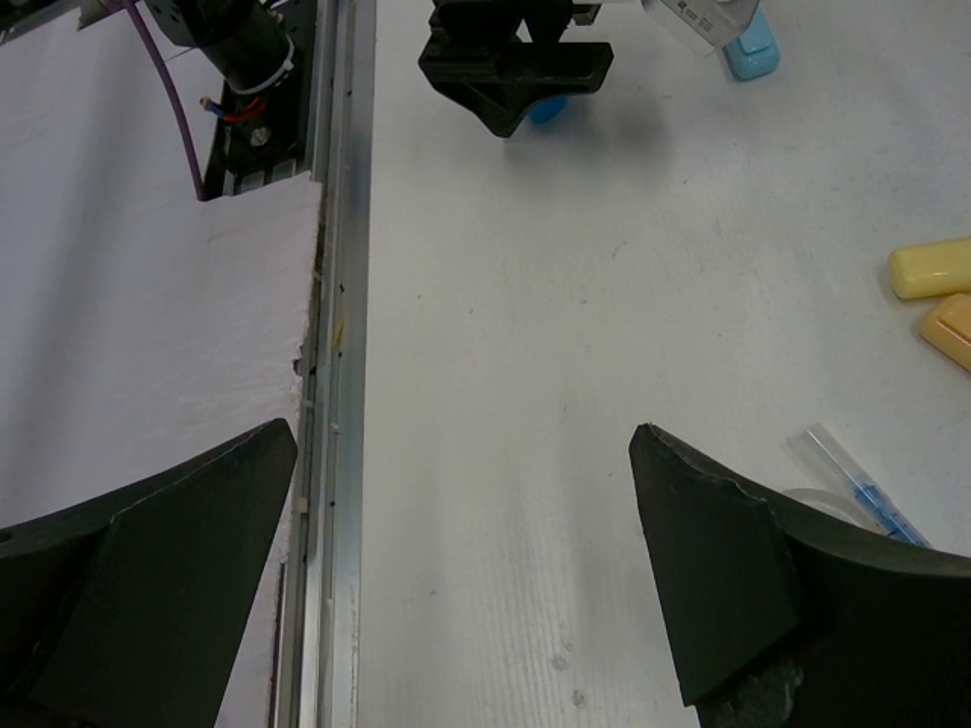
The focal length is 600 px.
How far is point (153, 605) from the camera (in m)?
0.09
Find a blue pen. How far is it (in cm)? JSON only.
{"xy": [857, 484], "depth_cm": 24.0}
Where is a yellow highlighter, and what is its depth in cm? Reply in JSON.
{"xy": [932, 269], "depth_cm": 24.9}
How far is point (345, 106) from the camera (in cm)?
48.2
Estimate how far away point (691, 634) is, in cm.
11.0
